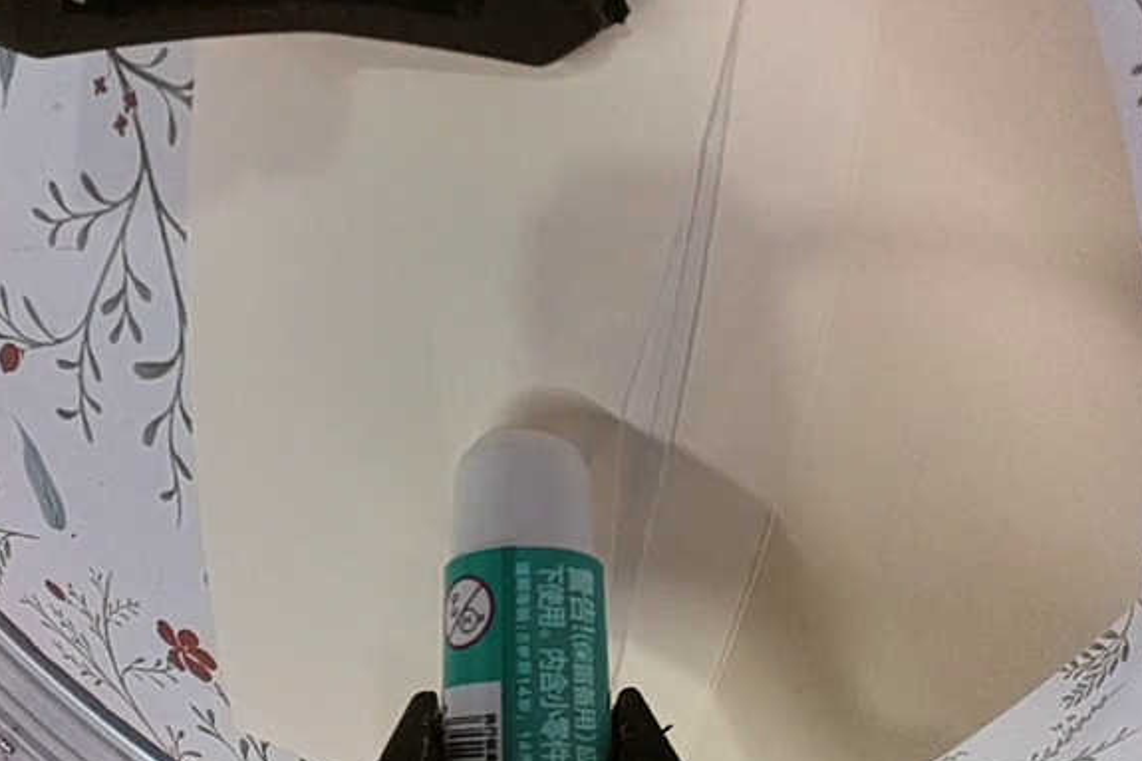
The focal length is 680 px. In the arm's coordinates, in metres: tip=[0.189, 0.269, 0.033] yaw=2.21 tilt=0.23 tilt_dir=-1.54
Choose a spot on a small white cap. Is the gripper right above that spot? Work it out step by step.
Small white cap: pixel (523, 483)
Where the gripper would land: (555, 608)
Offset right in the image ≈ -0.002 m
Offset up in the image ≈ 0.035 m
Image right, in the arm's axes = (cos(yaw), sin(yaw)) = (cos(2.21), sin(2.21)) = (-0.597, 0.803)
Image up, in the arm's axes = (-sin(yaw), cos(yaw)) = (-0.803, -0.597)
Move = offset right × image right + offset up × image up = -0.002 × (-0.597, 0.803) + 0.035 × (-0.803, -0.597) = (-0.027, -0.023) m
Target = tip + move = (0.189, 0.269) + (-0.027, -0.023) = (0.162, 0.246) m
Length of the move = √((-0.027)² + (-0.023)²) = 0.035 m
Lined up (within 0.02 m)? 0.035 ≥ 0.02, so no
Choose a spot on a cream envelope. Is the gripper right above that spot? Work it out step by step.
Cream envelope: pixel (447, 245)
Where the gripper would land: (555, 608)
Offset right in the image ≈ -0.016 m
Offset up in the image ≈ 0.066 m
Image right, in the arm's axes = (cos(yaw), sin(yaw)) = (cos(2.21), sin(2.21)) = (-0.597, 0.803)
Image up, in the arm's axes = (-sin(yaw), cos(yaw)) = (-0.803, -0.597)
Move = offset right × image right + offset up × image up = -0.016 × (-0.597, 0.803) + 0.066 × (-0.803, -0.597) = (-0.043, -0.052) m
Target = tip + move = (0.189, 0.269) + (-0.043, -0.052) = (0.146, 0.217) m
Length of the move = √((-0.043)² + (-0.052)²) = 0.067 m
Lined up (within 0.02 m)? 0.067 ≥ 0.02, so no
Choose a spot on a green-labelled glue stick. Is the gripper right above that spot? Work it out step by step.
Green-labelled glue stick: pixel (527, 642)
Where the gripper would land: (555, 608)
Offset right in the image ≈ 0.002 m
Offset up in the image ≈ 0.022 m, after correcting for the viewing angle (in raw pixels, the point is below the landing spot)
Image right, in the arm's axes = (cos(yaw), sin(yaw)) = (cos(2.21), sin(2.21)) = (-0.597, 0.803)
Image up, in the arm's axes = (-sin(yaw), cos(yaw)) = (-0.803, -0.597)
Move = offset right × image right + offset up × image up = 0.002 × (-0.597, 0.803) + 0.022 × (-0.803, -0.597) = (-0.019, -0.012) m
Target = tip + move = (0.189, 0.269) + (-0.019, -0.012) = (0.170, 0.257) m
Length of the move = √((-0.019)² + (-0.012)²) = 0.022 m
Lined up (within 0.02 m)? 0.022 ≥ 0.02, so no
